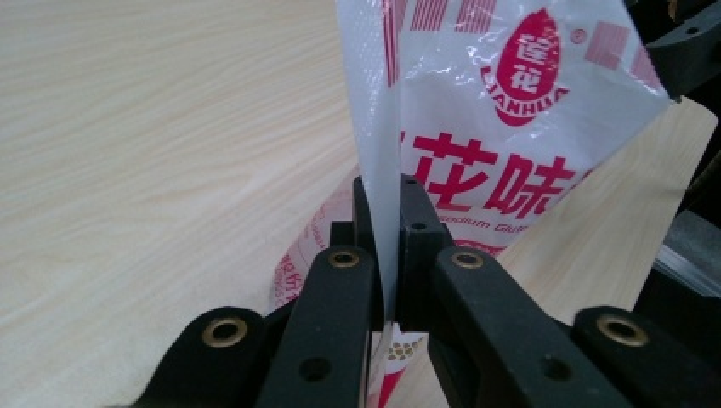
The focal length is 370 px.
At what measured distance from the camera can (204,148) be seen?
0.263 meters

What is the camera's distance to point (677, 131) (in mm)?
399

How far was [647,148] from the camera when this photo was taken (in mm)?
366

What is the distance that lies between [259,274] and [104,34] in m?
0.286

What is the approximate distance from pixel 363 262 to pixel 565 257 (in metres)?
0.233

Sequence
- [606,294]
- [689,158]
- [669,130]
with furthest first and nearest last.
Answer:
1. [669,130]
2. [689,158]
3. [606,294]

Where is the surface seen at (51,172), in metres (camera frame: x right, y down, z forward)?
(-0.192, -0.020, 0.228)

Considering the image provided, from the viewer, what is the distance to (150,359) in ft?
0.567

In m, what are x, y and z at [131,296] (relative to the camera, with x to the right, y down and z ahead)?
(-0.118, 0.048, 0.189)

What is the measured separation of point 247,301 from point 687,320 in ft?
1.335

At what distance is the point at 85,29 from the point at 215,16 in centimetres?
11.7

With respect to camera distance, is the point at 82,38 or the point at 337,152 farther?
the point at 82,38

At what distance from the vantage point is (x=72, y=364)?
16.6 centimetres

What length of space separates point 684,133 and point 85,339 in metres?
0.552

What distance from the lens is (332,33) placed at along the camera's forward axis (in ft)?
1.325

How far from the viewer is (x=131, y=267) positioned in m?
0.199

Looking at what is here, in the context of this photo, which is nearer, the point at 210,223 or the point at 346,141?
the point at 210,223

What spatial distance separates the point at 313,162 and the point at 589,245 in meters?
0.211

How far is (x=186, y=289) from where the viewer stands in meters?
0.196

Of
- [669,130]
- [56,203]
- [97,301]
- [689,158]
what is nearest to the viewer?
[97,301]

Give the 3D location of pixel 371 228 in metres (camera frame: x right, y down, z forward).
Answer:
(0.003, 0.006, 0.085)

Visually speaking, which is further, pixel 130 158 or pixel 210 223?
pixel 130 158

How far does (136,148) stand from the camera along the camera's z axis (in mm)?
252
